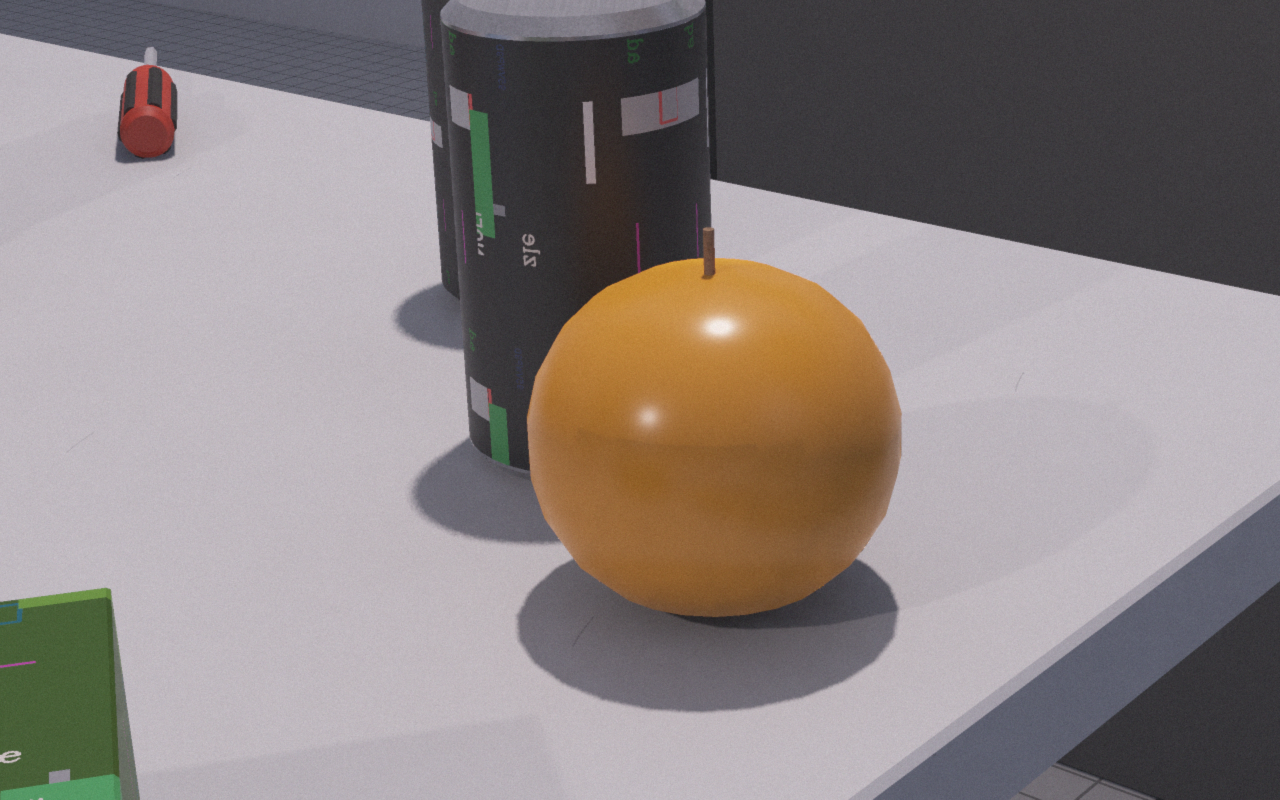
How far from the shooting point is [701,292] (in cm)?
48.9

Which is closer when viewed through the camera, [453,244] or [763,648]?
[763,648]

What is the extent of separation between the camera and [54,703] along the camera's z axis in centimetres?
35.8

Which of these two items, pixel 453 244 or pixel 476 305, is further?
pixel 453 244

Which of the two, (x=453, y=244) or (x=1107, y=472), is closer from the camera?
(x=1107, y=472)

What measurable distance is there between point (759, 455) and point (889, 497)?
0.04 m

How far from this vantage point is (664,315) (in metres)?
0.48

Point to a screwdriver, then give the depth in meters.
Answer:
(148,109), 0.875 meters

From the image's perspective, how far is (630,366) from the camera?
1.569 feet

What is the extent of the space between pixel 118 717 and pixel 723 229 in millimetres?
443

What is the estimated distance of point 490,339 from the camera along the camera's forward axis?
22.63 inches

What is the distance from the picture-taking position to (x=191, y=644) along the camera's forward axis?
51.1 cm

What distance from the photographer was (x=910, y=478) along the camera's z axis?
1.906 ft

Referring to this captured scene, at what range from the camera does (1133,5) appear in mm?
1779

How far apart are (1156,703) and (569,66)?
1549 mm

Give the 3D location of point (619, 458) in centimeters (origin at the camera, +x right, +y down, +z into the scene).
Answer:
(-0.4, 1.2, 47.6)

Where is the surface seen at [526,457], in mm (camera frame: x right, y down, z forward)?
(-29, 15, 581)

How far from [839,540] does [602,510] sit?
52mm
